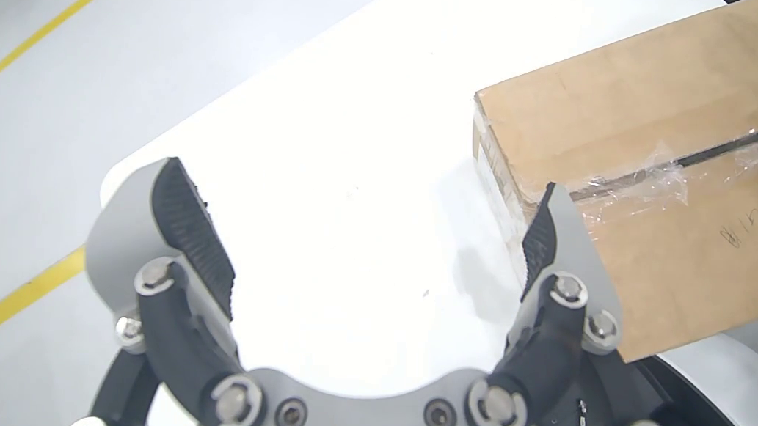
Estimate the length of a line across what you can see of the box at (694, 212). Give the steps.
Physical span: about 24.6 cm
Endpoints: (634, 36), (734, 325)
Span in pixels = sqrt((734 - 634)^2 + (325 - 36)^2) = 306 px
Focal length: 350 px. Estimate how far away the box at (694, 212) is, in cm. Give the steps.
Distance = focal length * physical span / span in pixels = 350 * 24.6 / 306 = 28.1 cm
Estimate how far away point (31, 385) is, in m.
1.216
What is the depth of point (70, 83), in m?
1.653
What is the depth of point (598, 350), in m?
0.079
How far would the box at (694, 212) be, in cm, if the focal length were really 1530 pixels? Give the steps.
Distance = focal length * physical span / span in pixels = 1530 * 24.6 / 306 = 123.0 cm
